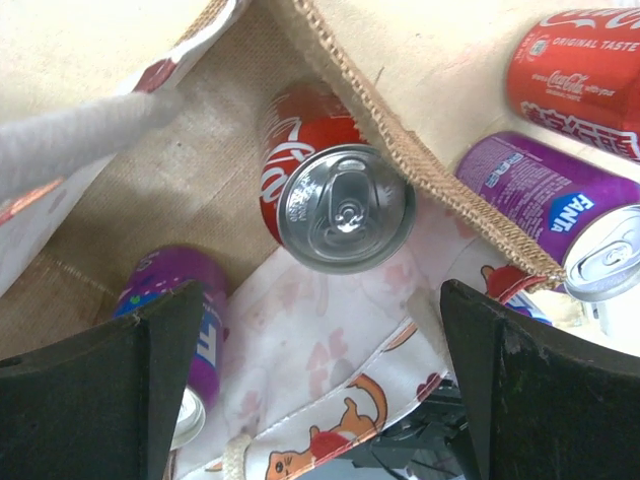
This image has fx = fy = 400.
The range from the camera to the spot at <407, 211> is 15.2 centimetres.
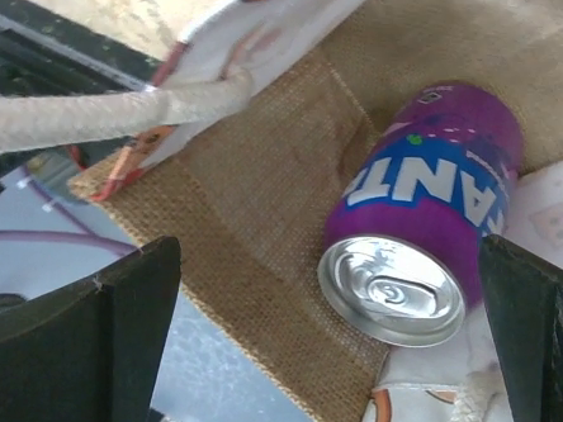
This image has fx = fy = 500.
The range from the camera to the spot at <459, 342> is 18.3 centimetres.
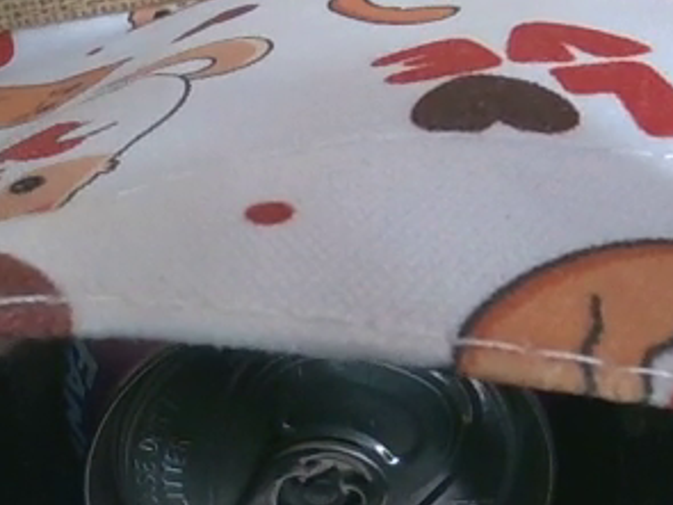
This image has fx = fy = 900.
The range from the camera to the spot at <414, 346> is 6.4 centimetres.
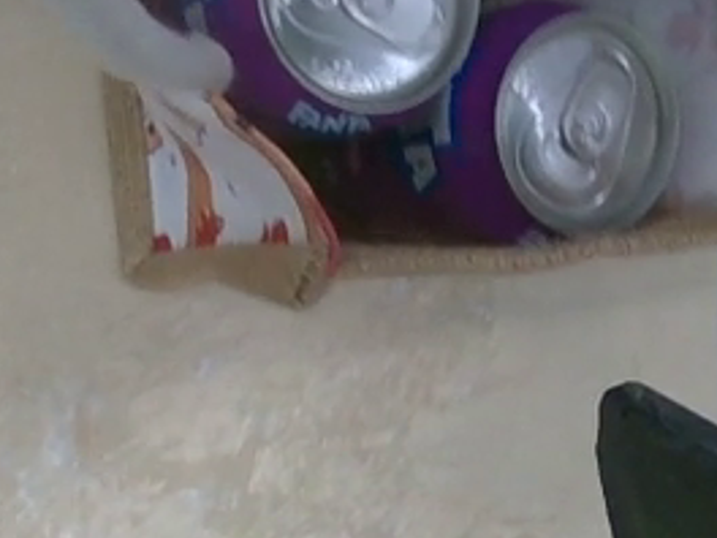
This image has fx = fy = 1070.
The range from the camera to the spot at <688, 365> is 43.6 centimetres.
